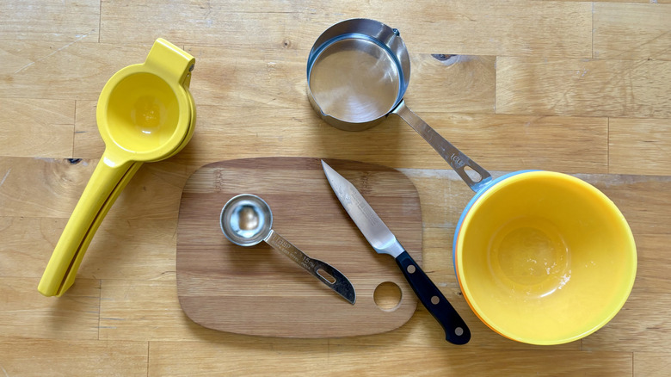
### The paring knife — real length?
a. 122 millimetres b. 300 millimetres c. 469 millimetres d. 191 millimetres
d. 191 millimetres

### Not the pixel distance, the real one: how far is the stainless steel measuring cup at x=372, y=85 from the yellow citrus juicer at x=131, y=141?
a. 93 millimetres b. 43 millimetres c. 203 millimetres d. 444 millimetres
c. 203 millimetres

### Now find how far the yellow mixing bowl at x=543, y=257 is from the metal measuring spoon at x=257, y=228.
a. 244 millimetres b. 128 millimetres c. 465 millimetres
a. 244 millimetres

### How long is the metal measuring spoon please?
a. 578 millimetres b. 276 millimetres c. 1211 millimetres d. 132 millimetres
d. 132 millimetres

### I'm wondering whether the yellow mixing bowl at x=543, y=257 is less wide than 70 millimetres.
a. Yes b. No
b. No

### Please work out how wide the wooden cutting board is.
a. 203 millimetres b. 333 millimetres
a. 203 millimetres

### How broad is the stainless steel measuring cup at x=372, y=85?
a. 16 millimetres b. 89 millimetres c. 29 millimetres d. 50 millimetres
b. 89 millimetres

